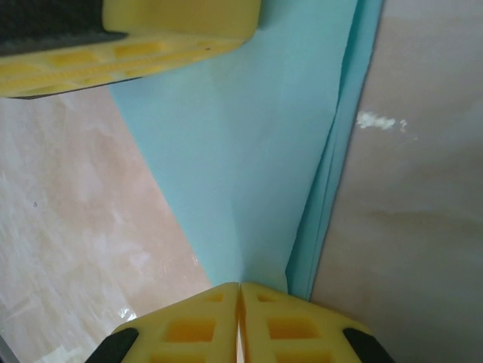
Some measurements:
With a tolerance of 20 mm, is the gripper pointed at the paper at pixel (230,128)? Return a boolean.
False

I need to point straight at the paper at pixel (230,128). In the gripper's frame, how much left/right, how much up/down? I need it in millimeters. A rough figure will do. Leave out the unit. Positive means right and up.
[-4, 50]

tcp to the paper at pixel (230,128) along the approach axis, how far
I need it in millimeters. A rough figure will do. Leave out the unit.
14

